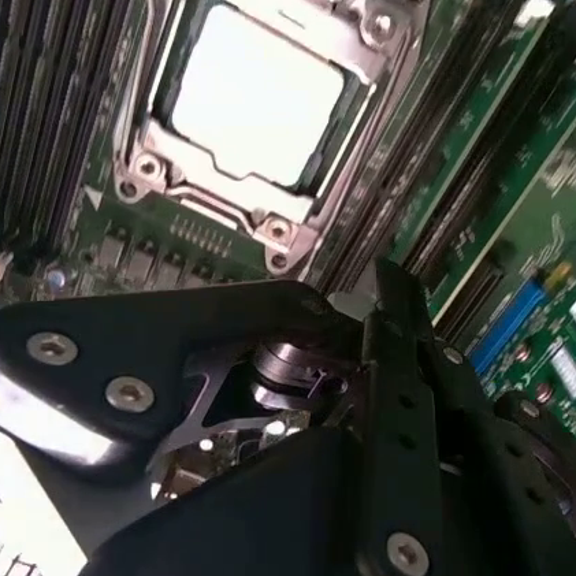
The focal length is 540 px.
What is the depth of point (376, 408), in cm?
8.9
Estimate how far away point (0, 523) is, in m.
0.078
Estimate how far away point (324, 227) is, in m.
0.187
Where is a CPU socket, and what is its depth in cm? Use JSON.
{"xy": [262, 97], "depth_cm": 16.3}
